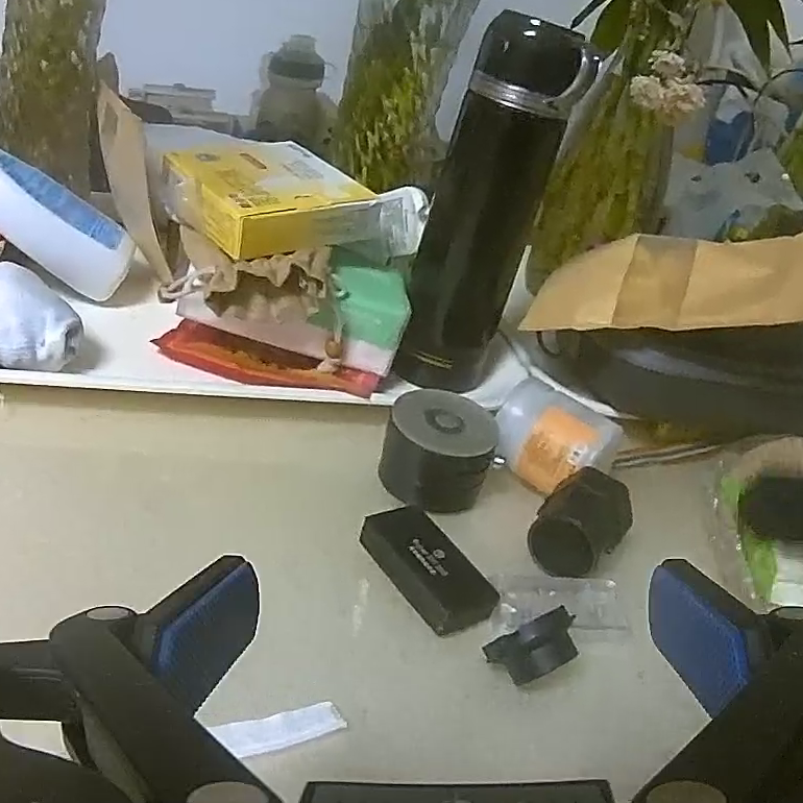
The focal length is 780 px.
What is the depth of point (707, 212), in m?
0.713
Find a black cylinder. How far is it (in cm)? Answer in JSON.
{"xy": [533, 69], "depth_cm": 40.4}
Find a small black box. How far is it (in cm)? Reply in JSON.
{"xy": [406, 544], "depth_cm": 34.9}
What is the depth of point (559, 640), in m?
0.306
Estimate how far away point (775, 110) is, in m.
1.091
